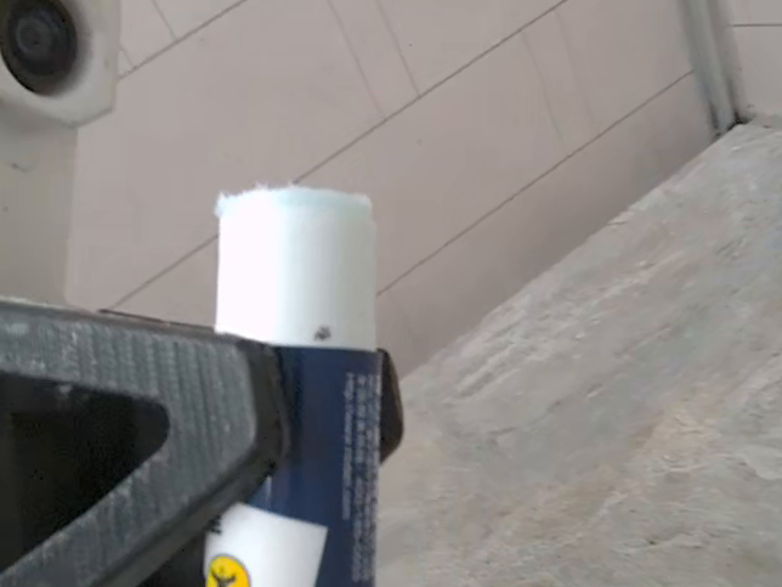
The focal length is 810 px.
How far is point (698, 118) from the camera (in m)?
0.828
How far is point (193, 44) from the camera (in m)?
0.627
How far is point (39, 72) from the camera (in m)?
0.172
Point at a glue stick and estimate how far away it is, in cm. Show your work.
Location: (292, 543)
Endpoints: (206, 547), (373, 551)
Apparent span = √((373 - 206)² + (551 - 547)²) = 167 px
Physical span ≈ 2.3 cm
Distance = focal length · physical span / apparent span = 810 · 2.3 / 167 = 11.2 cm
